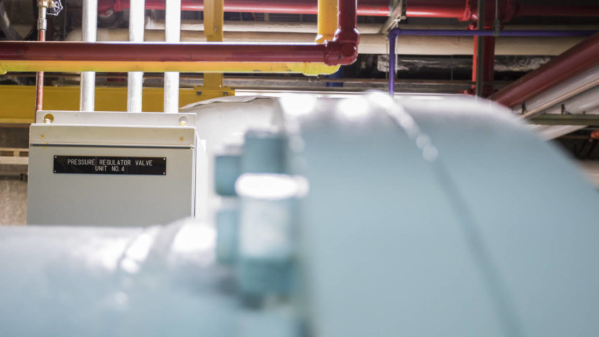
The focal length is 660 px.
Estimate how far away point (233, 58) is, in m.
2.091
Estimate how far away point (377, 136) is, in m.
0.718
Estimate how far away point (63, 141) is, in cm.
195.9
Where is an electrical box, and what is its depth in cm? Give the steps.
Location: (114, 169)
Edges: (30, 169), (206, 166)
Span in the image = √((206 − 30)² + (169 − 166)²) = 176 px
Real span ≈ 51.8 cm
Distance = focal length × real span ÷ span in the image = 660 × 51.8 ÷ 176 = 194.2 cm
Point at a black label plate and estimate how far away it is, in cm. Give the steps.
Location: (108, 164)
Edges: (52, 164), (164, 165)
Span in the image = √((164 − 52)² + (165 − 164)²) = 112 px
Real span ≈ 33.1 cm
Distance = focal length × real span ÷ span in the image = 660 × 33.1 ÷ 112 = 195.1 cm
